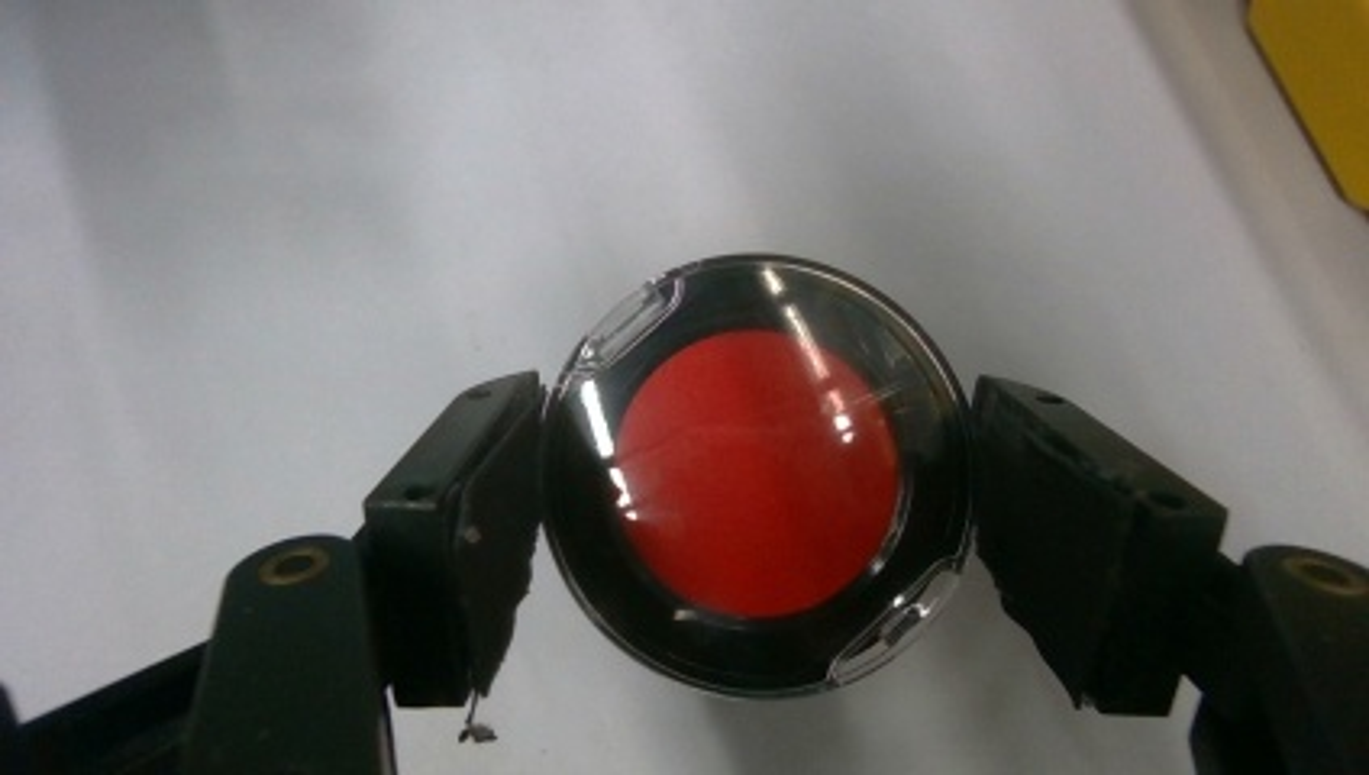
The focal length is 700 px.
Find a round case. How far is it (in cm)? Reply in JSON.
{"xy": [760, 476], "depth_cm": 8.4}
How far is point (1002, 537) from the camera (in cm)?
8.3
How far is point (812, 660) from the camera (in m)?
0.079
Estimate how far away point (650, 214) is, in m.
0.158
